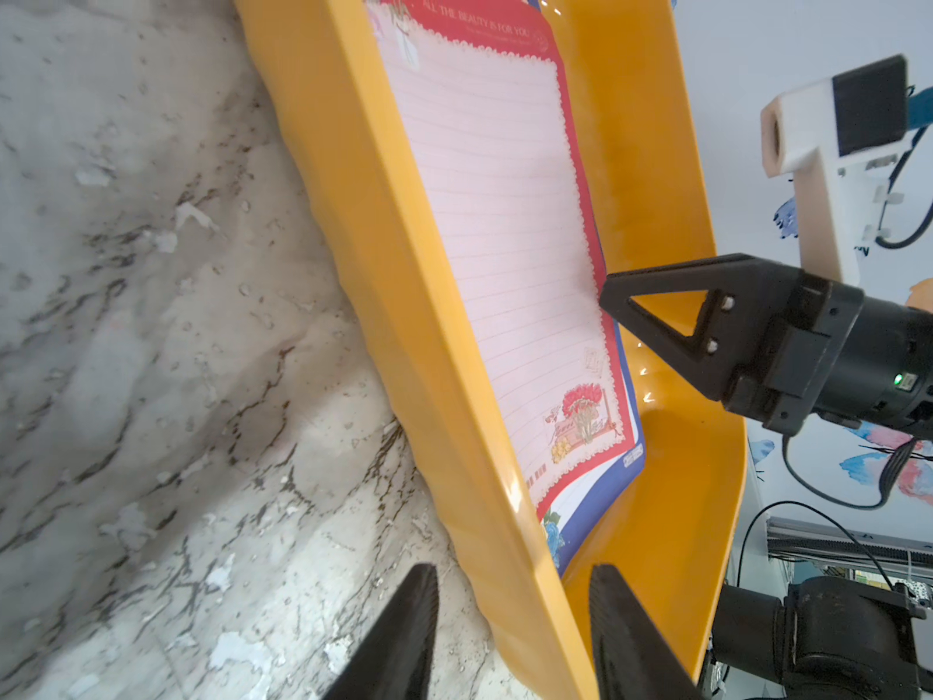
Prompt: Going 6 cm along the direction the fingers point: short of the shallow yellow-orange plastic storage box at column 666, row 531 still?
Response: Yes

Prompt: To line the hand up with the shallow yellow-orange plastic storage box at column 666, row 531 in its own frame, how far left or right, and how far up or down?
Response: Right by 98 mm and down by 114 mm

